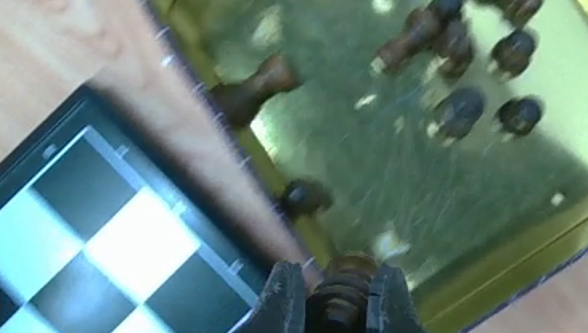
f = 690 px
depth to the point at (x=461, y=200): 0.28 meters
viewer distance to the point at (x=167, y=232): 0.28 meters
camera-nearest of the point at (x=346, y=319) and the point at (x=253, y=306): the point at (x=346, y=319)
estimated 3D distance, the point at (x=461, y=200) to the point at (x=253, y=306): 0.09 meters
